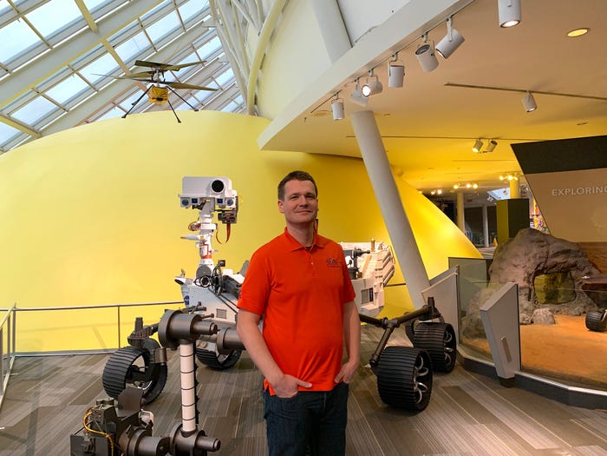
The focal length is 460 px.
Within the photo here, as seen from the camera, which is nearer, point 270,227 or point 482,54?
point 482,54

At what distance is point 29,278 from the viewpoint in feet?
26.1

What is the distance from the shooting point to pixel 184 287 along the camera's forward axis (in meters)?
5.43

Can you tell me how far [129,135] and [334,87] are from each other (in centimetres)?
585

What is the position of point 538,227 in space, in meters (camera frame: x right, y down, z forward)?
(11.40, -0.04, 22.39)

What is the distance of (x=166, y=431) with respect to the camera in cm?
401

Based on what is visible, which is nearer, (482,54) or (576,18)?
(576,18)

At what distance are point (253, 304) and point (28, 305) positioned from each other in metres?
7.34

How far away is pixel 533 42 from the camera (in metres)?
4.22

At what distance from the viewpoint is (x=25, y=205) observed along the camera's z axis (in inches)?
341

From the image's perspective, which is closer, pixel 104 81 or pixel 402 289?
pixel 402 289

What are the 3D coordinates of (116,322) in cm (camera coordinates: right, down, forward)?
(-308, 156, 763)

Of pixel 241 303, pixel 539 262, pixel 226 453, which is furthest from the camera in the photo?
pixel 539 262

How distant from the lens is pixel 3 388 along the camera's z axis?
4832 mm

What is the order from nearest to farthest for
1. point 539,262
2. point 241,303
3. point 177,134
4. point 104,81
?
point 241,303 < point 539,262 < point 177,134 < point 104,81

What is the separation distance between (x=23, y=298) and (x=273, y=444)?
744 centimetres

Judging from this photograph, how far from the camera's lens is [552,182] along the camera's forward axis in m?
8.89

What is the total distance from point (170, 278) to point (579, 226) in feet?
25.0

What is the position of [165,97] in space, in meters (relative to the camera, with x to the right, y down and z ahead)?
(-2.96, -2.78, 9.90)

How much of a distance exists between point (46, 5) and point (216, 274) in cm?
1183

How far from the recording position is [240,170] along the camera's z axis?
9539 mm

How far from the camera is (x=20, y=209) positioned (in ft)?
28.3

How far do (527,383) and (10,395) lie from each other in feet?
18.5
